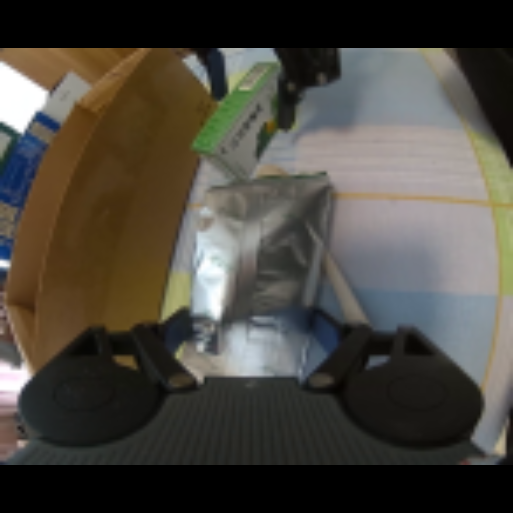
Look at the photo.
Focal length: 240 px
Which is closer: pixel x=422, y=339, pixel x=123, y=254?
pixel x=422, y=339
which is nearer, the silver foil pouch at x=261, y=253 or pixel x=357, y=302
silver foil pouch at x=261, y=253
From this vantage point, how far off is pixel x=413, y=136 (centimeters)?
14.7
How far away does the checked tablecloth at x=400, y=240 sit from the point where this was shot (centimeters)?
13.8
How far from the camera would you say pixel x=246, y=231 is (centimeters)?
11.5
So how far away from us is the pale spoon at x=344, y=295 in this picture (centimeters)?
13.7
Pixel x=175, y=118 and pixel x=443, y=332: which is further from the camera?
pixel x=175, y=118
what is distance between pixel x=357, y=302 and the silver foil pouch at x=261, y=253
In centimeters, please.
6.9
